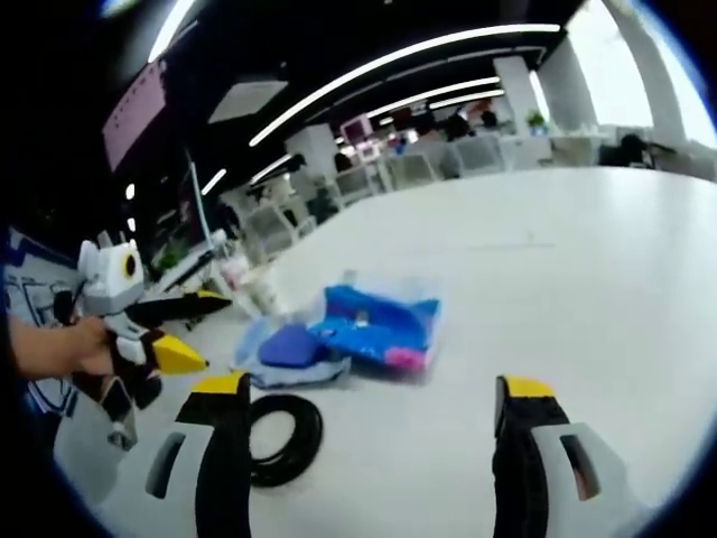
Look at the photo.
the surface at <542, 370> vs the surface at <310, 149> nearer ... surface at <542, 370>
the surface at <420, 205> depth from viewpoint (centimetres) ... 67.2
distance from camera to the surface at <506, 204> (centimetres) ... 46.6
